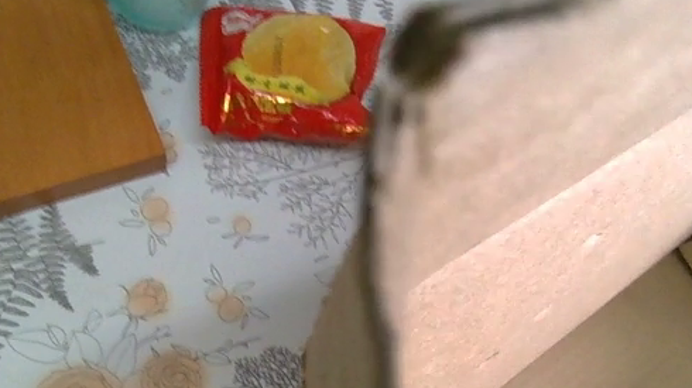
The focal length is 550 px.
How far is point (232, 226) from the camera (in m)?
0.27
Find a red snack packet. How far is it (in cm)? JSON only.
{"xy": [288, 75], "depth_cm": 27.1}
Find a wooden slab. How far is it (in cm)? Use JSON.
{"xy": [9, 110], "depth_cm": 24.4}
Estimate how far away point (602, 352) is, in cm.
30.0
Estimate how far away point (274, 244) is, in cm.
27.6
